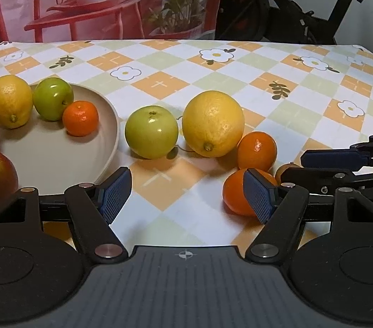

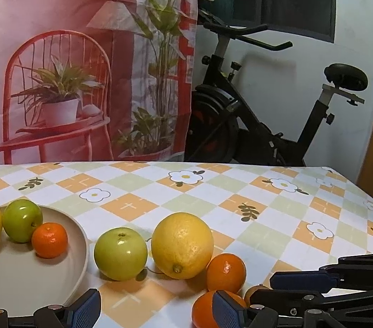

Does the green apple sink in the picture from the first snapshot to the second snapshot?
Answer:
yes
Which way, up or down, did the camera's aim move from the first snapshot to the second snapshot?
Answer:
up
